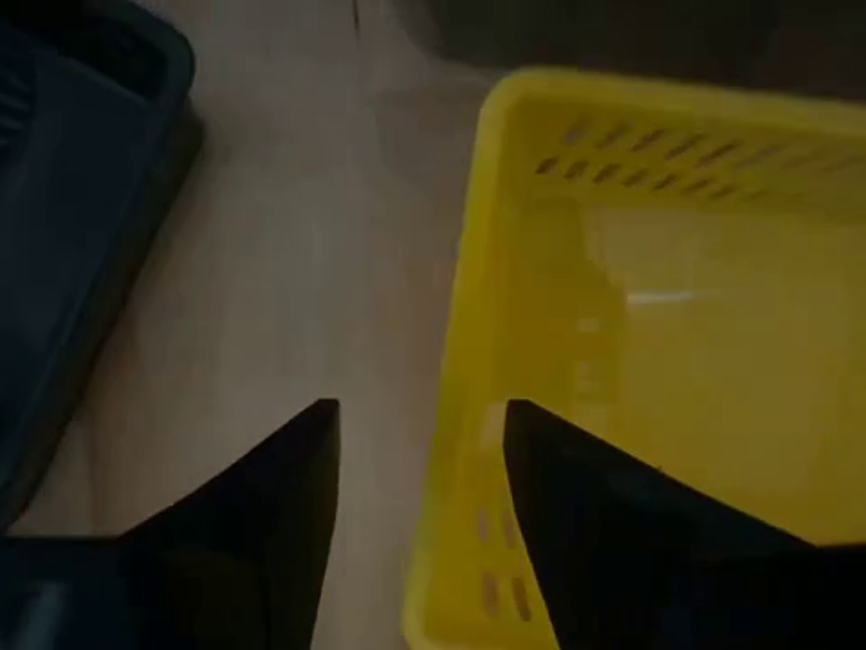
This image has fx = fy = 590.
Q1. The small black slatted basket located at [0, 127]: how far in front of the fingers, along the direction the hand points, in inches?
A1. about 3.0 inches

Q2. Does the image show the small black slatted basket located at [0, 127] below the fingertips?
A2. no

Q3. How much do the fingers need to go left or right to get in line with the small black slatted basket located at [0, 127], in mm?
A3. left by 117 millimeters

